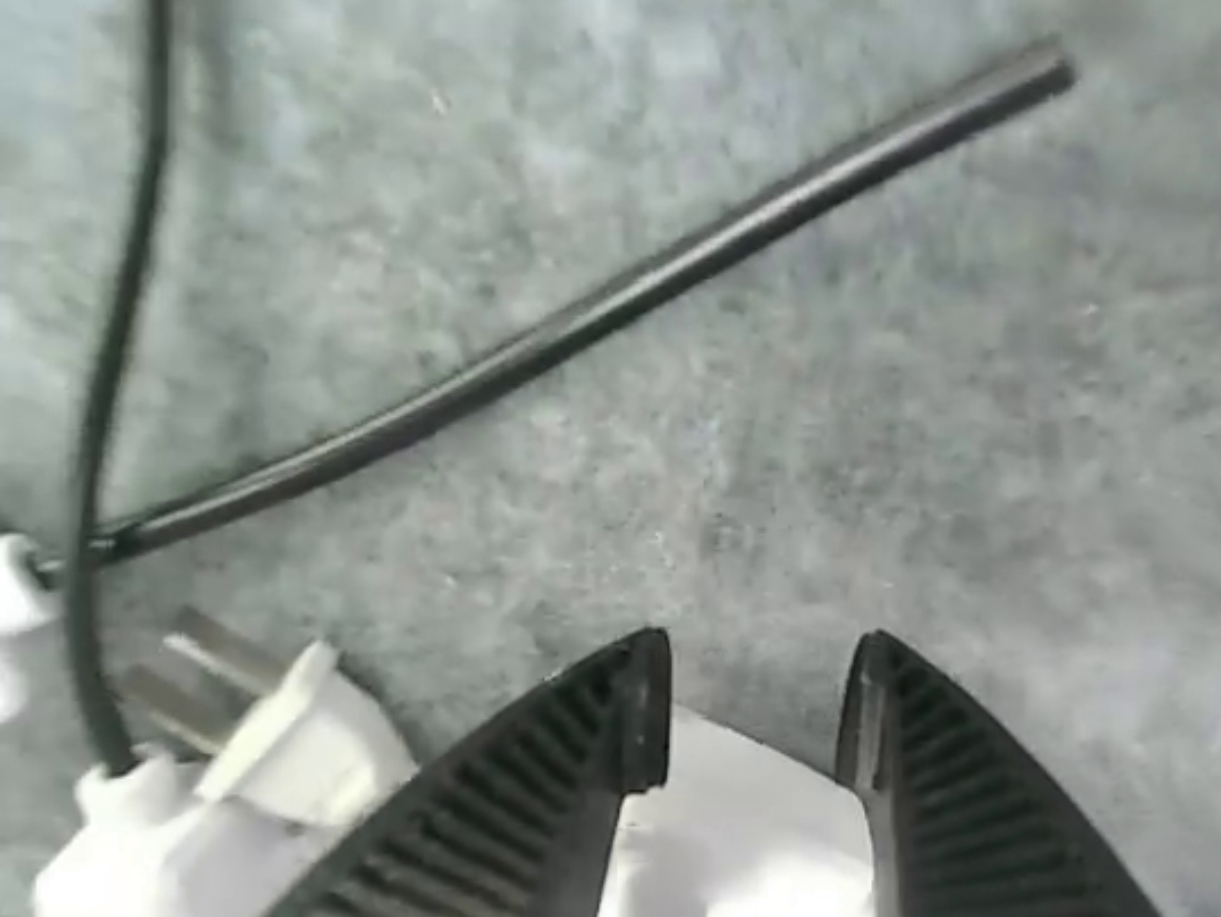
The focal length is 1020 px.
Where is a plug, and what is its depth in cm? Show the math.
Location: (314, 754)
Edges: (205, 767), (337, 663)
Span in pixels = √((337 − 205)² + (767 − 663)²) = 168 px
Actual span ≈ 2.3 cm
Distance = focal length × actual span / span in pixels = 1020 × 2.3 / 168 = 14.0 cm
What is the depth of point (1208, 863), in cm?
14.9
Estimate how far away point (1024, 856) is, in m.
0.09
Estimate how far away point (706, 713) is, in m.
0.14
